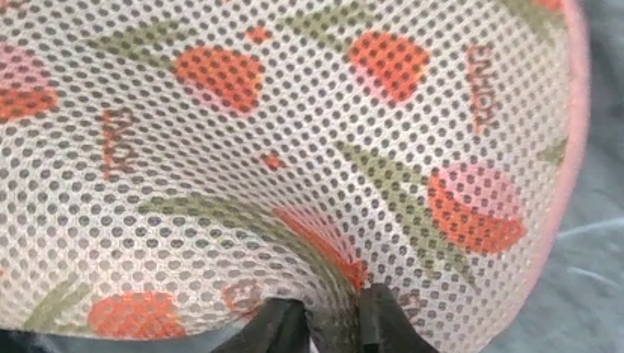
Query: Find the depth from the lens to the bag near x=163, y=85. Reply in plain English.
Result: About 16.2 cm.
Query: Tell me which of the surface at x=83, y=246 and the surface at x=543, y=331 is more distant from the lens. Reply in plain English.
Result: The surface at x=543, y=331 is deeper.
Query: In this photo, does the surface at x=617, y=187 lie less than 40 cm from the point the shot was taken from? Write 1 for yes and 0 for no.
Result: 1
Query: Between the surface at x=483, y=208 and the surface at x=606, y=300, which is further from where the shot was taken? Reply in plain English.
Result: The more distant is the surface at x=606, y=300.
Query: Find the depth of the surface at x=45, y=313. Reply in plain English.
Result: I'd estimate 14.4 cm.
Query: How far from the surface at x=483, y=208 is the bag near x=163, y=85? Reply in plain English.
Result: I'd say 8.4 cm.
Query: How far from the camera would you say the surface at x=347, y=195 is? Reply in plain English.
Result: Estimated at 15.8 cm.
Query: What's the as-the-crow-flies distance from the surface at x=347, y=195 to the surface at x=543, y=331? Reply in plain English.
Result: I get 11.3 cm.
